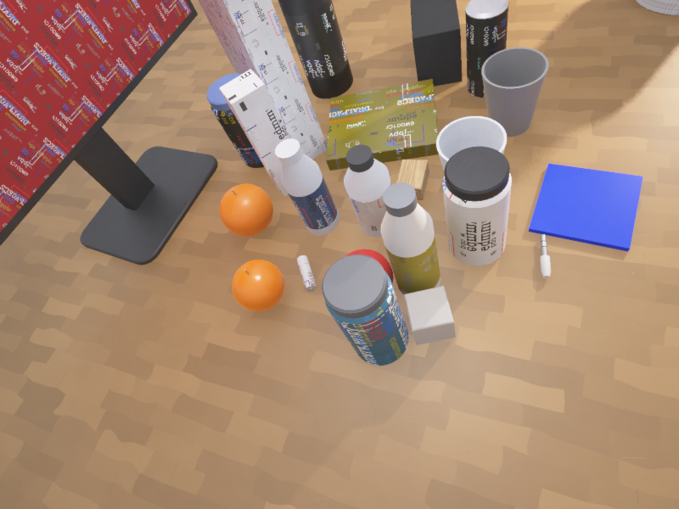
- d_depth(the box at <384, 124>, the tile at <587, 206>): 5 inches.
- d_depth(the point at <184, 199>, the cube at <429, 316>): 10 inches.
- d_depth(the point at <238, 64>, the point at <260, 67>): 4 inches.
